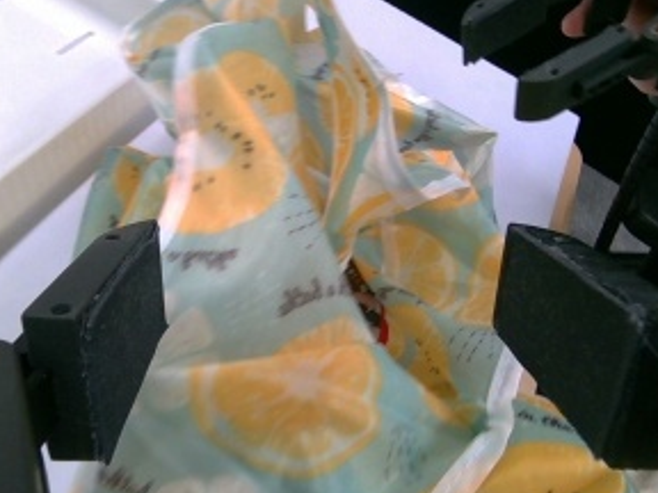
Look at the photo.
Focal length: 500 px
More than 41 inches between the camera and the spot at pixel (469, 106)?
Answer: No
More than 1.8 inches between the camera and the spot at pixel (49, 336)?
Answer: Yes
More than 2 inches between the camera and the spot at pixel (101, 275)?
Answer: Yes
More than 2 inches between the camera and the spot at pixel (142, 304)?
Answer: Yes
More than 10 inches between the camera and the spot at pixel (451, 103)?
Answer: Yes
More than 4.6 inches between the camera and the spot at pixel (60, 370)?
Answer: No
